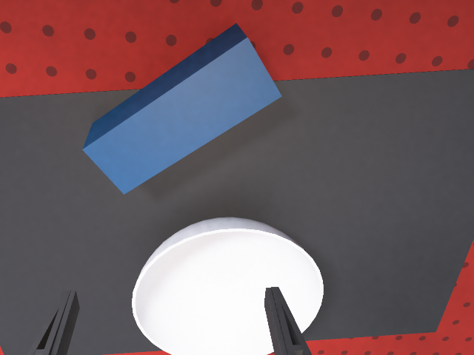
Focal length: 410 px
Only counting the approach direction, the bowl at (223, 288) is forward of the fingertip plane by 23.6 cm.
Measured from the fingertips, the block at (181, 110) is 18.6 cm away.
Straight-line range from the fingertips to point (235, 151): 25.4 cm.
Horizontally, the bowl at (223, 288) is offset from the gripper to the right.
